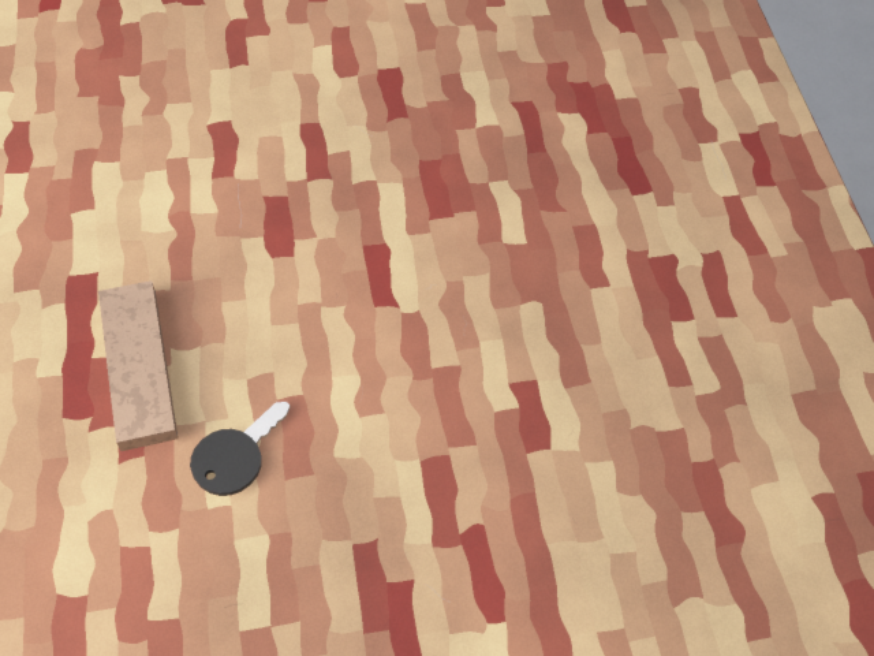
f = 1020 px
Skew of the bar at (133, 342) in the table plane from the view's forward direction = 19°
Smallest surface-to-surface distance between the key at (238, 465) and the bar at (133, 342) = 0.9 centimetres
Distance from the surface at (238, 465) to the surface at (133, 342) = 6.9 centimetres
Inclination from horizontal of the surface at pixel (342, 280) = 0°
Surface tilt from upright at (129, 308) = 90°
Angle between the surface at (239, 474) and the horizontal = 0°
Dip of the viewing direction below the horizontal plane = 58°
